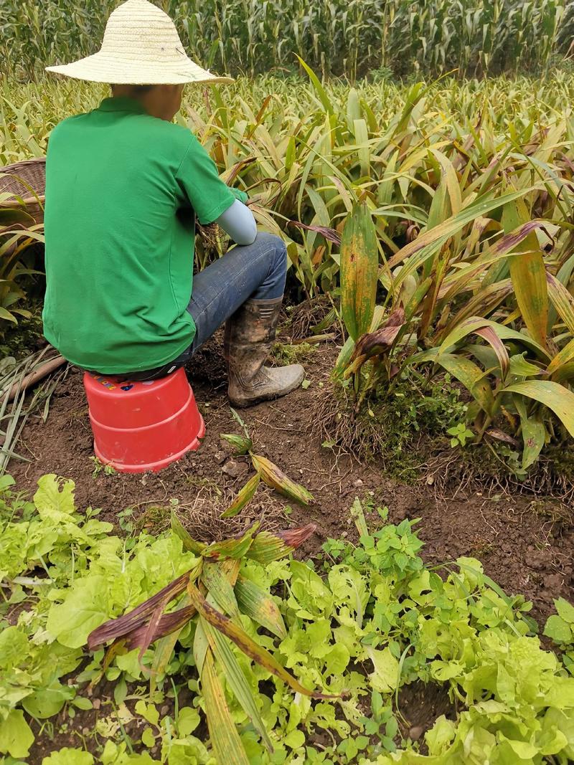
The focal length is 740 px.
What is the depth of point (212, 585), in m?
1.396
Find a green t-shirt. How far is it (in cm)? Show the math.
Pixel: (123, 236)
Edges: (112, 373), (135, 100)
Size in the image = √((135 - 112)² + (373 - 100)²) = 274 px
Physical size ≈ 60.9 cm
Distance from the camera = focal length × physical size / size in the image = 740 × 60.9 / 274 = 164.5 cm
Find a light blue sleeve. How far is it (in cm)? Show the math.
Pixel: (239, 224)
Edges: (229, 207), (251, 243)
Size in the image = √((251 - 229)² + (243 - 207)²) = 42 px
Physical size ≈ 10.3 cm
Distance from the camera = focal length × physical size / size in the image = 740 × 10.3 / 42 = 181.5 cm
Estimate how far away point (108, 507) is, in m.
1.781
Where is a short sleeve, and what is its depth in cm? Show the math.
Pixel: (204, 183)
Edges: (191, 136), (217, 218)
Size in the image = √((217 - 191)² + (218 - 136)²) = 86 px
Physical size ≈ 19.2 cm
Distance from the camera = focal length × physical size / size in the image = 740 × 19.2 / 86 = 165.2 cm
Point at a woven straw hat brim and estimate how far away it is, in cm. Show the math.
Pixel: (136, 71)
Edges: (46, 68), (232, 80)
Size in the image = √((232 - 46)² + (80 - 68)²) = 186 px
Physical size ≈ 40.1 cm
Distance from the camera = focal length × physical size / size in the image = 740 × 40.1 / 186 = 159.5 cm
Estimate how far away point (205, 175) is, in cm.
164.1
